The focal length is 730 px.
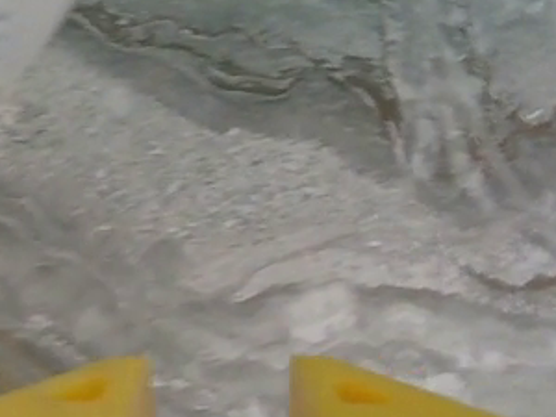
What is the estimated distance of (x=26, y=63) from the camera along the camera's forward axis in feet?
0.667

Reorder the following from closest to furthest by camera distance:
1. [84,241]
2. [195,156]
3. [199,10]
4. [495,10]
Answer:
[84,241], [195,156], [199,10], [495,10]

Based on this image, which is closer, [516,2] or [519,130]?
[519,130]

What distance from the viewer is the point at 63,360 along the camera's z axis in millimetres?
196

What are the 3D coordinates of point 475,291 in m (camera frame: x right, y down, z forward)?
(0.063, 0.026, 0.246)

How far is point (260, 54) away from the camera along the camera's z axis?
10.11 inches

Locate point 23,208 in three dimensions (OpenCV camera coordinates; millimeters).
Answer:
(-74, 0, 208)

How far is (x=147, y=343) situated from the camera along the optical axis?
20.5 centimetres

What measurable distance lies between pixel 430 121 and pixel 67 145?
0.130 metres

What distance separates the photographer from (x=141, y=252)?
0.704 feet

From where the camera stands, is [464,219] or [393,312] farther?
[464,219]

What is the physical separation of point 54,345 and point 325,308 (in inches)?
3.16

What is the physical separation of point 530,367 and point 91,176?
149mm

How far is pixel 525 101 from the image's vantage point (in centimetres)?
28.8

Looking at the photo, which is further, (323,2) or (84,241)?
(323,2)

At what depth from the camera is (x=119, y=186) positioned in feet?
0.722

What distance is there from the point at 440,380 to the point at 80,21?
0.162 meters

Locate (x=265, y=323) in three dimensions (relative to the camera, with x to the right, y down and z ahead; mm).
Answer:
(-4, 33, 219)

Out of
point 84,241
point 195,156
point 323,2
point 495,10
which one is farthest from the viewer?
point 495,10

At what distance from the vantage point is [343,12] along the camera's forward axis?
0.277m

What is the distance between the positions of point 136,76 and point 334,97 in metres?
0.071

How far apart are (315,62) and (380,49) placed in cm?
2.9

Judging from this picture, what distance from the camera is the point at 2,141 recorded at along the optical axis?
0.700ft
